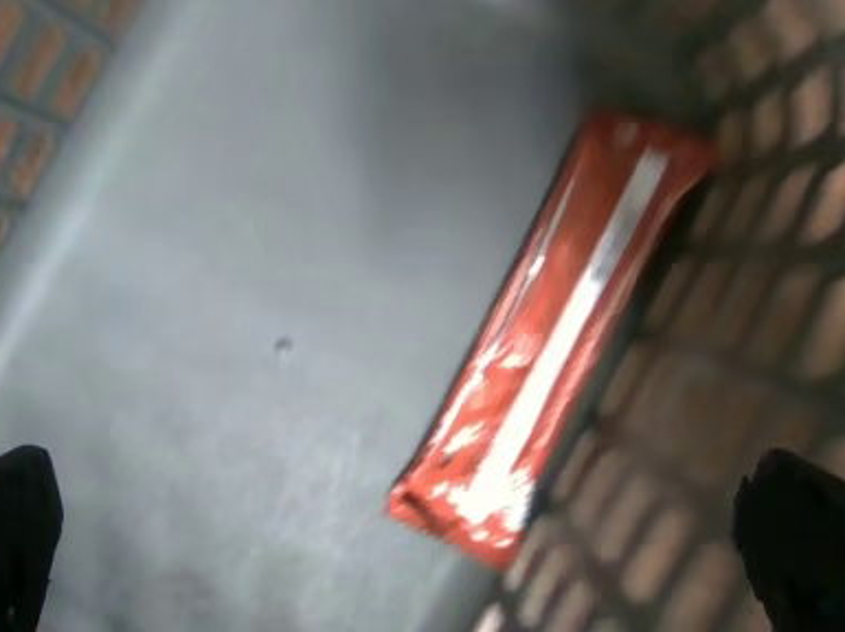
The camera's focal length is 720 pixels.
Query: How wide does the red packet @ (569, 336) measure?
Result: 44 millimetres
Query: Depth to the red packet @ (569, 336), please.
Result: 265 millimetres
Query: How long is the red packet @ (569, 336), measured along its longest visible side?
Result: 175 millimetres
